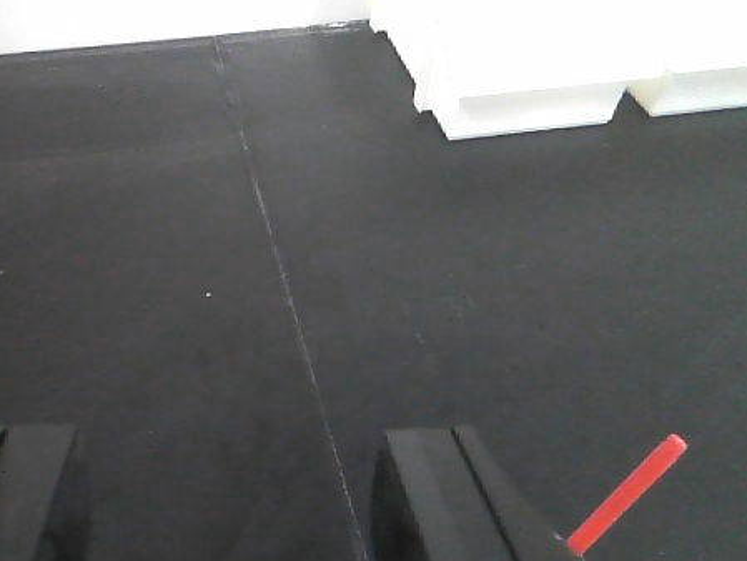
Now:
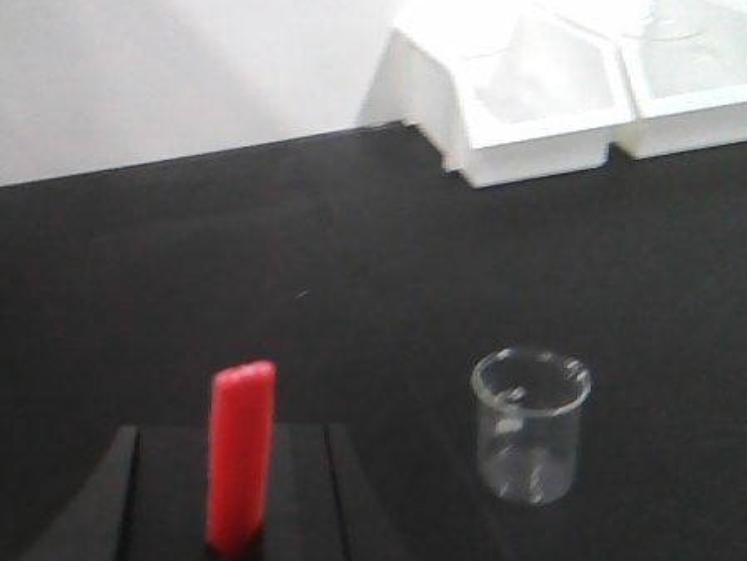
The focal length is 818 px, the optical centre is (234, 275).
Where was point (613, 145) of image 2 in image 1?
[626, 95]
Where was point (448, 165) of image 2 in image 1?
[420, 101]
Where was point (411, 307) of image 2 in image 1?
[351, 331]
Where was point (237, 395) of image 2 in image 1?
moved
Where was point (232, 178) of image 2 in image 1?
[137, 91]
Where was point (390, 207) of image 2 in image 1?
[336, 159]
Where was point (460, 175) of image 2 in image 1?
[433, 118]
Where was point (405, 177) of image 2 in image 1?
[360, 112]
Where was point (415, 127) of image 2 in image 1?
[385, 35]
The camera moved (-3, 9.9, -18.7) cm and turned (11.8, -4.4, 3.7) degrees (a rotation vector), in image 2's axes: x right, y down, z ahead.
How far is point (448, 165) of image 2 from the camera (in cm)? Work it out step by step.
Match in image 1: (420, 101)
Lens distortion: small
Corrected for the turn = (420, 101) rotated by (-11.8, 4.4, -3.7) degrees = (476, 257)
Disparity in y = 257 - 165 = 92 px
Pixels from centre = 257 - 275 = -18 px
Depth = (focal length · move down - pixels from centre · move ahead) / disparity = (818 · 9.9 - (-18) · (-18.7)) / 92 = (8098.2 - 336.6) / 92 = 7761.6 / 92 = 84.4 cm
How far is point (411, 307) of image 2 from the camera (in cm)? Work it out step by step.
Match in image 1: (351, 331)
Lens distortion: small
Corrected for the turn = (351, 331) rotated by (-11.8, 4.4, -3.7) degrees = (431, 497)
Disparity in y = 497 - 307 = 190 px
Pixels from centre = 497 - 275 = 222 px
Depth = (focal length · move down - pixels from centre · move ahead) / disparity = (818 · 9.9 - 222 · (-18.7)) / 190 = (8098.2 - (-4151.4)) / 190 = 12249.6 / 190 = 64.5 cm
